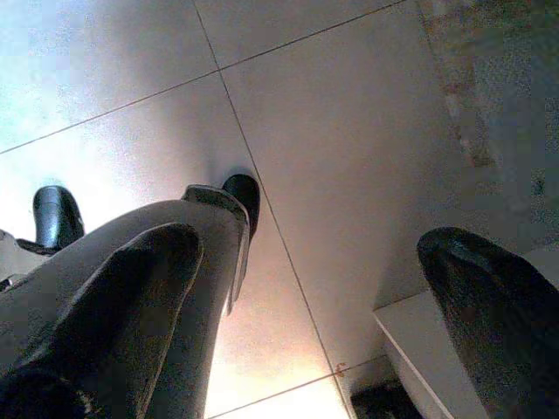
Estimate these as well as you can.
depth of point <310, 221>	59.5 cm
depth at point <118, 264>	7.3 cm
point <189, 44> depth from viewpoint	54.2 cm
range to point <472, 56>	56.7 cm
camera depth of point <314, 226>	59.7 cm
dist point <472, 56> to point <91, 175>	64.3 cm
point <320, 222> depth (from camera)	59.6 cm
camera depth of point <91, 175>	56.8 cm
